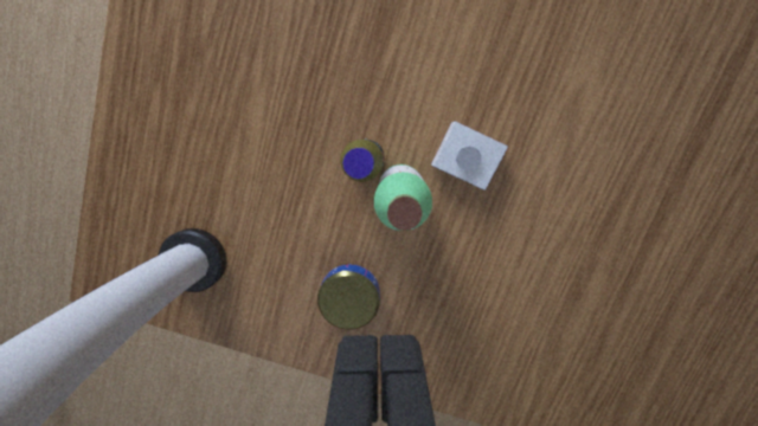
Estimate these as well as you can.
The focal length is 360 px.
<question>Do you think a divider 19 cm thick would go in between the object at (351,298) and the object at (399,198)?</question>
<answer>no</answer>
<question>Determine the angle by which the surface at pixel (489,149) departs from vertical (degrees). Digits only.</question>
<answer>90</answer>
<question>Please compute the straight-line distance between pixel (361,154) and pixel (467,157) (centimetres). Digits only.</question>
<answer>15</answer>
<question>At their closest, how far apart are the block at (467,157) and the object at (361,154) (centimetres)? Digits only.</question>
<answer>6</answer>
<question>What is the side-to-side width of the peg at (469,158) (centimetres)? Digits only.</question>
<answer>3</answer>
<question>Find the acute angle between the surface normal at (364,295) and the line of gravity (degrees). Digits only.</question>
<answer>0</answer>
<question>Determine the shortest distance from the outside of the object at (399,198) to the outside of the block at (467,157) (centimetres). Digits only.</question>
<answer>2</answer>
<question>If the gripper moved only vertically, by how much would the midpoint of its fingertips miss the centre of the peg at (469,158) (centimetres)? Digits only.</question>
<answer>10</answer>
